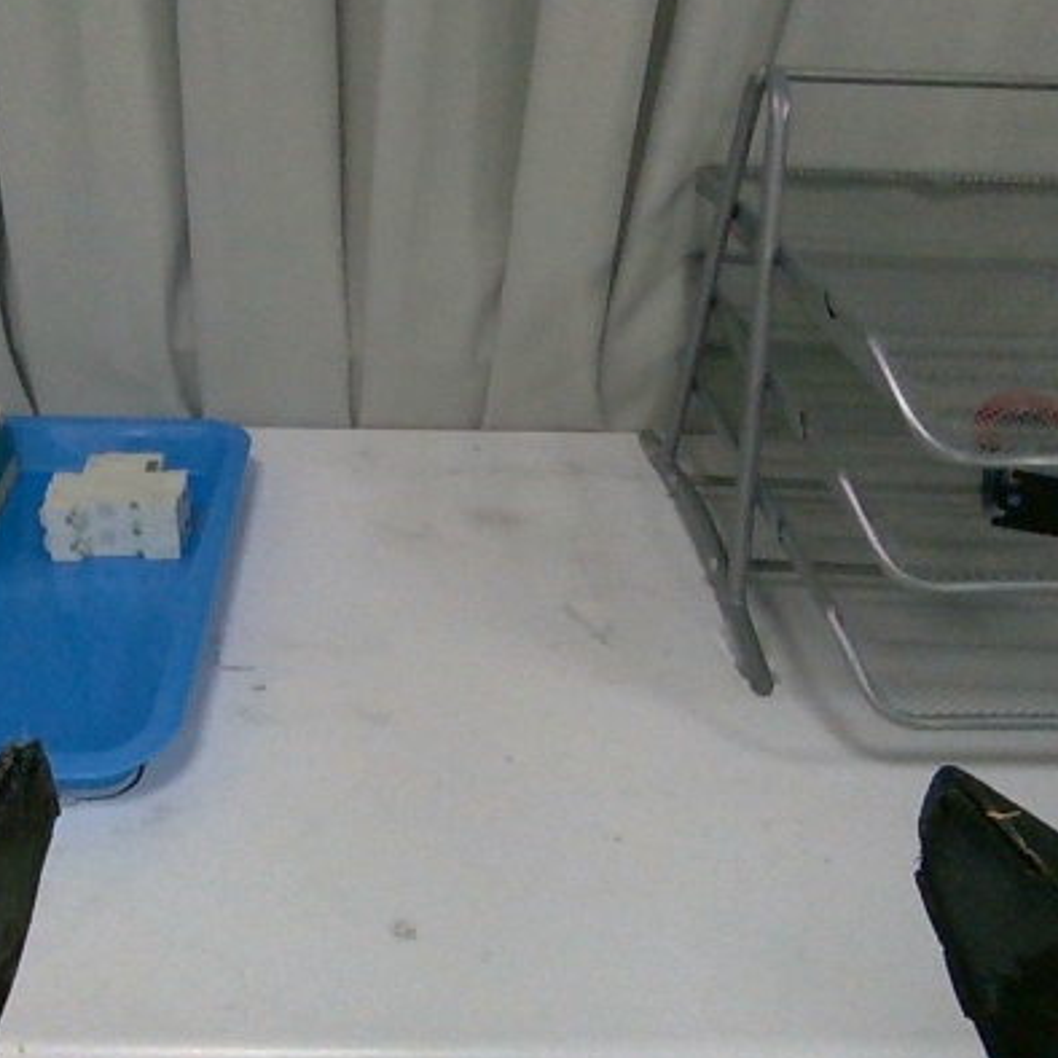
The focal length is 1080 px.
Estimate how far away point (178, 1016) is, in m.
0.363
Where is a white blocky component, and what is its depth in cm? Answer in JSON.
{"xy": [124, 503], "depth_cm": 59.3}
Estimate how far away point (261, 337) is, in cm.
71.2
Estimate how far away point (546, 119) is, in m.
0.620
